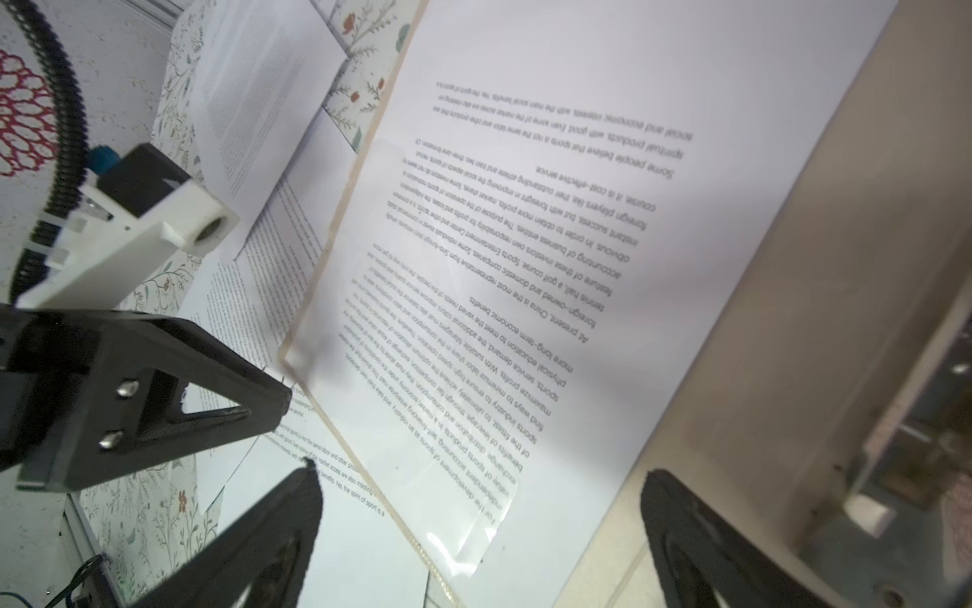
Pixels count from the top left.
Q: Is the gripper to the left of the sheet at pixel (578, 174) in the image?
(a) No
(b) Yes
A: b
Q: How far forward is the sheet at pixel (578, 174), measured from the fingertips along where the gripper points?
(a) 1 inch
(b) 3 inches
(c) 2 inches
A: b
